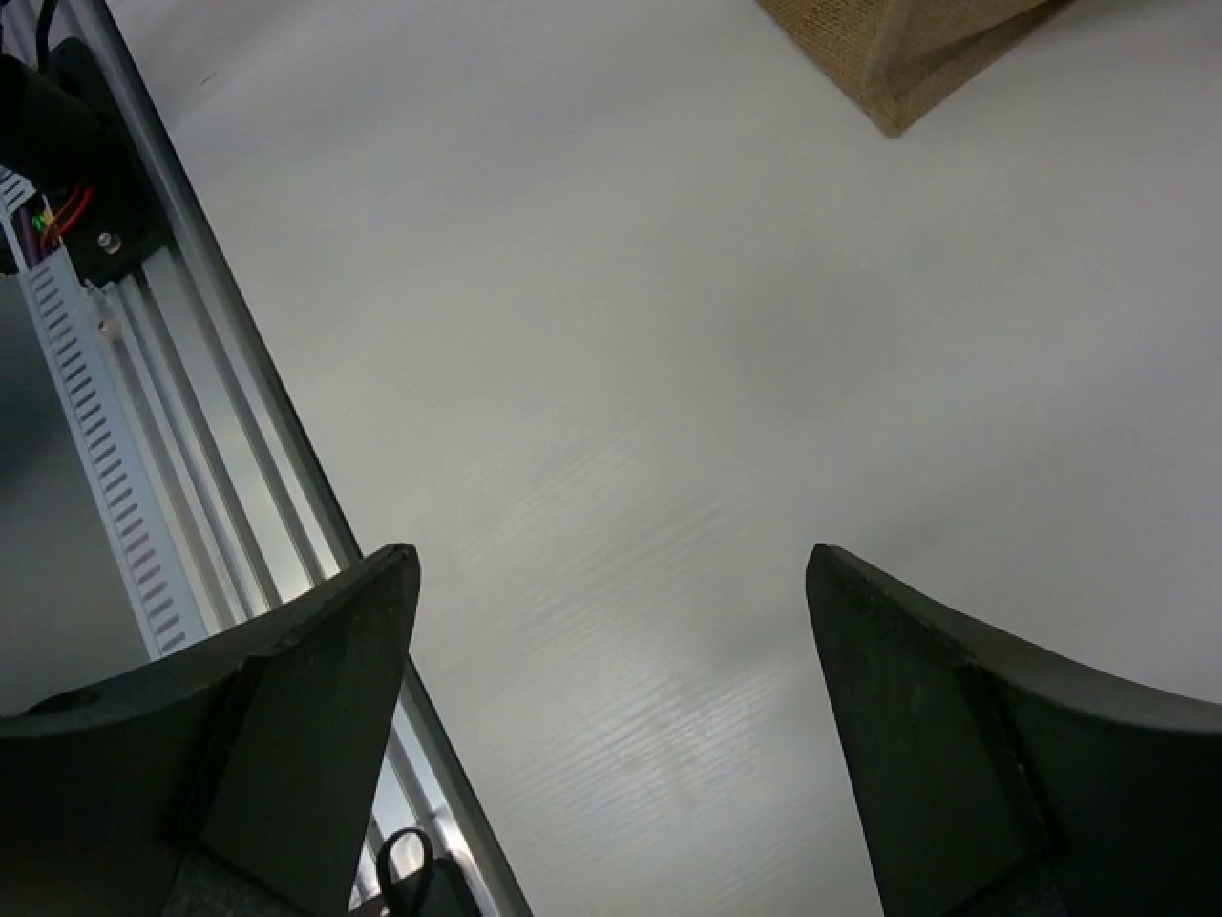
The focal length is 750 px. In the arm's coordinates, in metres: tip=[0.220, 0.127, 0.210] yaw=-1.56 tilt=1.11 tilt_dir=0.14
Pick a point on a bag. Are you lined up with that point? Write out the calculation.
Bag: pixel (898, 56)
Where the gripper would land if lowered vertically: (728, 605)
Gap right in the picture ≈ 0.090 m
Gap up in the picture ≈ 0.240 m
Picture right, in the arm's axes = (cos(yaw), sin(yaw)) = (cos(-1.56), sin(-1.56)) = (0.011, -1.000)
Picture up, in the arm's axes = (-sin(yaw), cos(yaw)) = (1.000, 0.011)
Move = gap right × picture right + gap up × picture up = 0.090 × (0.011, -1.000) + 0.240 × (1.000, 0.011) = (0.241, -0.087) m
New position = tip + move = (0.220, 0.127) + (0.241, -0.087) = (0.461, 0.040) m
Length of the move = √(0.241² + (-0.087)²) = 0.256 m
Lined up (within 0.02 m)? 0.256 ≥ 0.02, so no
